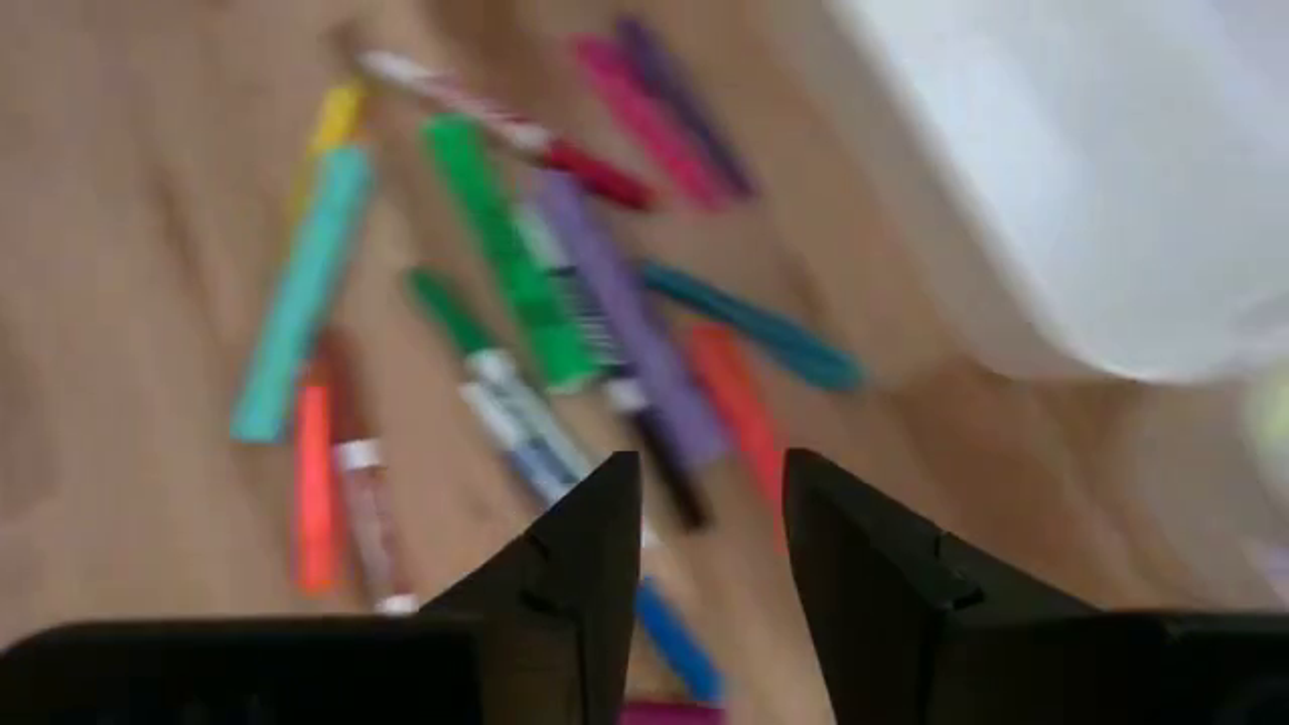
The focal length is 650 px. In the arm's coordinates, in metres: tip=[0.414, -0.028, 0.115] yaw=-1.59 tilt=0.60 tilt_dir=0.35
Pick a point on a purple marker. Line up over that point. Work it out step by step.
Purple marker: pixel (687, 415)
Going straight down, the gripper lands at: (771, 484)
Offset right in the picture ≈ -0.025 m
Offset up in the picture ≈ 0.023 m
Picture right, in the arm's axes = (cos(yaw), sin(yaw)) = (cos(-1.59), sin(-1.59)) = (-0.019, -1.000)
Picture up, in the arm's axes = (-sin(yaw), cos(yaw)) = (1.000, -0.019)
Move = offset right · picture right + offset up · picture up = -0.025 · (-0.019, -1.000) + 0.023 · (1.000, -0.019) = (0.023, 0.025) m
New position = tip + move = (0.414, -0.028) + (0.023, 0.025) = (0.437, -0.003) m
Length of the move = √(0.023² + 0.025²) = 0.034 m
Already lined up (within 0.02 m)? 0.034 ≥ 0.02, so no
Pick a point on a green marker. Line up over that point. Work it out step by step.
Green marker: pixel (450, 133)
Going straight down, the gripper lands at: (771, 484)
Offset right in the picture ≈ -0.120 m
Offset up in the picture ≈ 0.137 m
Picture right, in the arm's axes = (cos(yaw), sin(yaw)) = (cos(-1.59), sin(-1.59)) = (-0.019, -1.000)
Picture up, in the arm's axes = (-sin(yaw), cos(yaw)) = (1.000, -0.019)
Move = offset right · picture right + offset up · picture up = -0.120 · (-0.019, -1.000) + 0.137 · (1.000, -0.019) = (0.139, 0.117) m
New position = tip + move = (0.414, -0.028) + (0.139, 0.117) = (0.553, 0.089) m
Length of the move = √(0.139² + 0.117²) = 0.182 m
Already lined up (within 0.02 m)? 0.182 ≥ 0.02, so no
